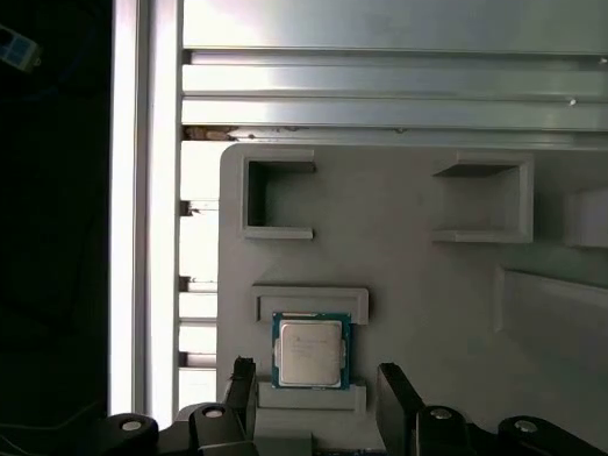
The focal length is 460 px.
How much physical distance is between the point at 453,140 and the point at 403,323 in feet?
0.33

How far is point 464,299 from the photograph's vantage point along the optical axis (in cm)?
23.5

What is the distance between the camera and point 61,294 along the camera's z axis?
107.7 centimetres

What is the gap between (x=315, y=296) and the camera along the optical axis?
224 mm

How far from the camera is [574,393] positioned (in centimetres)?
23.5

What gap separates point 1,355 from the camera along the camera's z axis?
3.542 ft

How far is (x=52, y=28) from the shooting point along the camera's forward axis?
42.43 inches

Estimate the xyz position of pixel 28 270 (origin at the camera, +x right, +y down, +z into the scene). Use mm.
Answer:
(-655, 101, 1077)

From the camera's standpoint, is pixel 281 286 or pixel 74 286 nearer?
pixel 281 286

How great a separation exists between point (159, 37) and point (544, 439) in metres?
0.24

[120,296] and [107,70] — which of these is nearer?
[120,296]

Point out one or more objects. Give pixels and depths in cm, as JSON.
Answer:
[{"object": "ribbed metal table", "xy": [393, 73], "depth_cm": 24.3}, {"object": "cpu", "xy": [312, 354], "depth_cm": 22.2}, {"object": "light grey tray", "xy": [428, 294], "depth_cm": 23.5}]

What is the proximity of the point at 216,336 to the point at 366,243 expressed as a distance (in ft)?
0.30

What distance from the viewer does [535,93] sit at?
9.51 inches

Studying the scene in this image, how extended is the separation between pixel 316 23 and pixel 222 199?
0.344ft

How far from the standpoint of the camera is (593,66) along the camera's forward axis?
0.24 metres

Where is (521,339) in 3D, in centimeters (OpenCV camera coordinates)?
(10.0, 5.1, 21.2)
